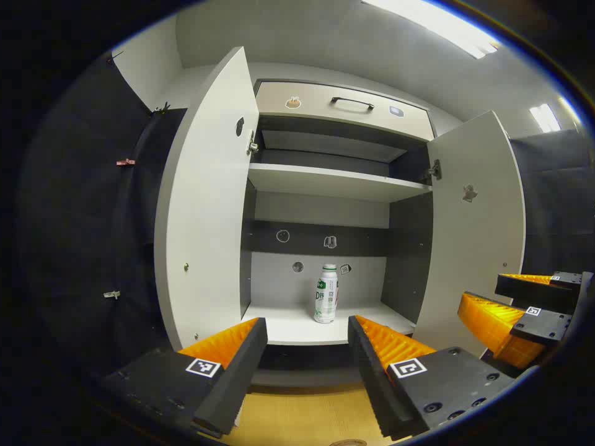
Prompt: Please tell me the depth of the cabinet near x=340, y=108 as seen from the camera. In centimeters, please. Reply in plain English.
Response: Seen from the camera, the cabinet near x=340, y=108 lies at a depth of 44.5 cm.

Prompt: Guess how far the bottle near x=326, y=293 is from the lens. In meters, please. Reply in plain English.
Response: In this image, the depth of the bottle near x=326, y=293 is roughly 0.516 m.

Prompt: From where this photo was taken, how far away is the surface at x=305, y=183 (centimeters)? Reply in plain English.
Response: Seen from the camera, the surface at x=305, y=183 lies at a depth of 54.5 cm.

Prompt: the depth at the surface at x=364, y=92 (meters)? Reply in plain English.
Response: The depth of the surface at x=364, y=92 is 0.455 m.

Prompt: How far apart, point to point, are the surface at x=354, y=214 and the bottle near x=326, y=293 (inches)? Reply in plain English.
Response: A string stretched from the surface at x=354, y=214 to the bottle near x=326, y=293 would measure 13.5 in.

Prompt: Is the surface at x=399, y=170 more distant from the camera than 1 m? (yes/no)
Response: No

